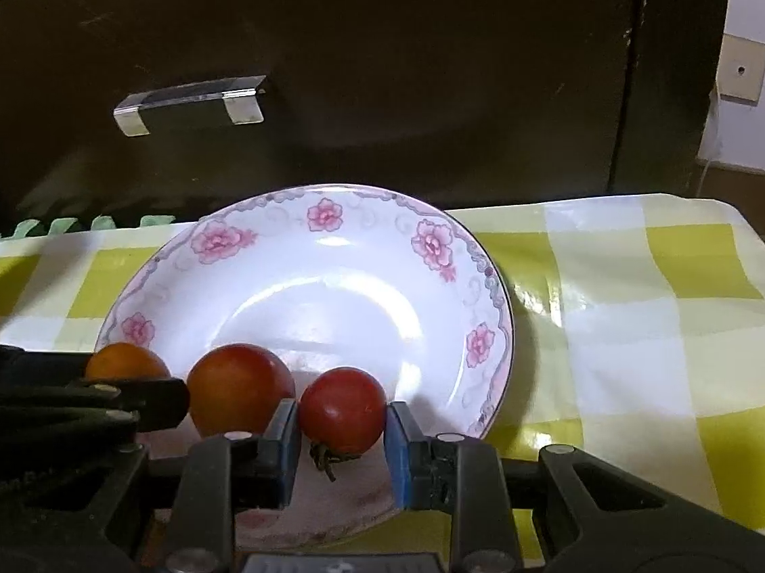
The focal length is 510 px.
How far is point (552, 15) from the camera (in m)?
0.19
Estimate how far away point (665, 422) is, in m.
0.18
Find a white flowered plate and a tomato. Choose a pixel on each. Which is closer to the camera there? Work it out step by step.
White flowered plate: pixel (329, 276), depth ≈ 25.8 cm
Tomato: pixel (340, 410), depth ≈ 14.0 cm
Compare the depths: 14.0 < 25.8
Answer: tomato
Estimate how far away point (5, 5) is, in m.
0.22
